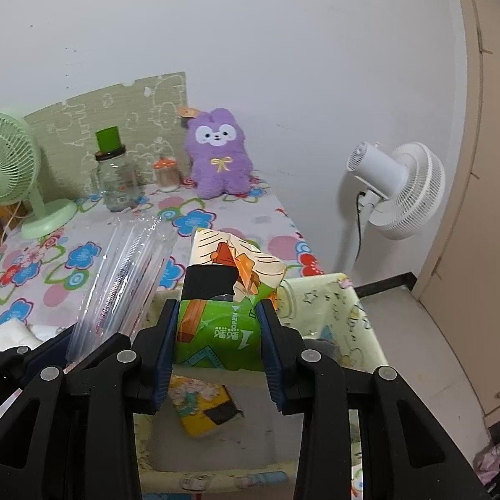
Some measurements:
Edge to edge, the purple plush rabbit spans 5 in.
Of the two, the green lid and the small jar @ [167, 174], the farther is the small jar.
